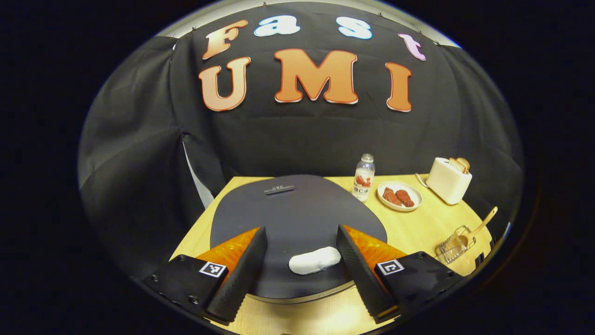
nearer the camera? the white oval lid button at pixel x=314, y=260 or the surface at x=307, y=64
a) the white oval lid button at pixel x=314, y=260
b) the surface at x=307, y=64
a
Quick one: depth of the surface at x=282, y=254?
a) 1.6 inches
b) 8.9 inches
c) 2.9 inches
d) 5.0 inches
d
Work out how far the surface at x=270, y=225 is from the camera's viewpoint.
a) 6.7 inches
b) 22.5 inches
c) 3.6 inches
d) 12.3 inches
a
quick check: the surface at x=327, y=103 or the surface at x=305, y=274 closer to cam?
a) the surface at x=305, y=274
b) the surface at x=327, y=103
a
Which sits further from the lens, the surface at x=346, y=256 or the surface at x=232, y=140?
a) the surface at x=232, y=140
b) the surface at x=346, y=256
a
How far apart are the white oval lid button at pixel x=314, y=260 and the surface at x=307, y=64 in real space, point to point?
a) 26.7 inches
b) 53.5 inches
c) 107.5 inches
d) 13.3 inches
a
